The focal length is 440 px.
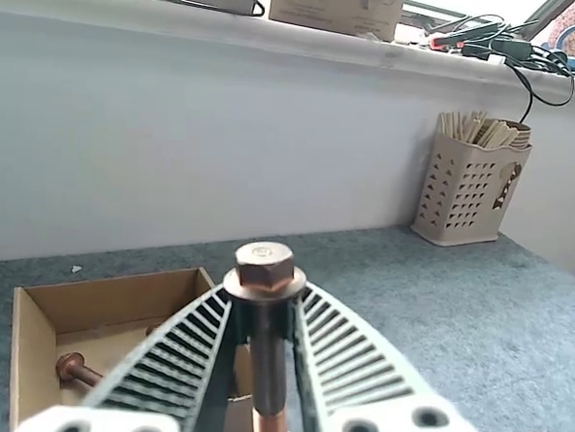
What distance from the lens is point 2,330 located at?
0.357m

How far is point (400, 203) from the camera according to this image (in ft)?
2.275

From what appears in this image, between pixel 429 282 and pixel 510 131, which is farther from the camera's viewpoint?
pixel 510 131

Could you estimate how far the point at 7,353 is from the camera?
0.337 m

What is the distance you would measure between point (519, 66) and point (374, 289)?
0.431m

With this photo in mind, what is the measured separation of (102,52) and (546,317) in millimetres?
570

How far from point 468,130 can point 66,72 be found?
52.5cm

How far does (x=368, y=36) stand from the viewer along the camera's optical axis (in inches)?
21.90

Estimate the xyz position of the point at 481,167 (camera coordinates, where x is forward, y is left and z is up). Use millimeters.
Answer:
(631, -276, 69)

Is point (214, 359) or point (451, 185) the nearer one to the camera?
point (214, 359)

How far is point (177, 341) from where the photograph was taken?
10.1 cm

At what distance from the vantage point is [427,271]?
1.932 feet

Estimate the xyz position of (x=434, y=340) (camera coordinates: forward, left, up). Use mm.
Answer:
(452, -151, -127)

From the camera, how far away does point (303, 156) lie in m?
0.566

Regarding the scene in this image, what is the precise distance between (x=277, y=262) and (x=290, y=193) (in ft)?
1.530

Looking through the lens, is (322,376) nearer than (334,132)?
Yes

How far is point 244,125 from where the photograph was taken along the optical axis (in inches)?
19.96
